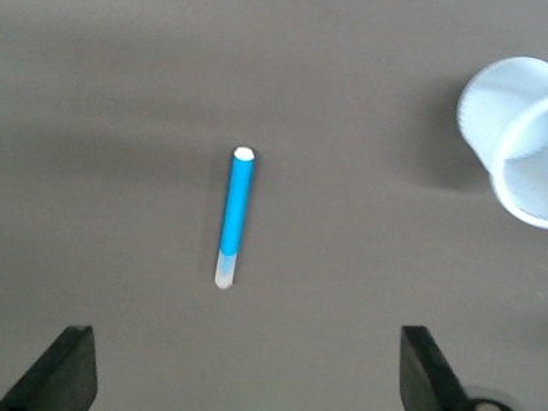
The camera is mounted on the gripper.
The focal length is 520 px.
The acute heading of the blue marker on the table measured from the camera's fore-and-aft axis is 6 degrees.
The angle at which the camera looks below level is 61 degrees.
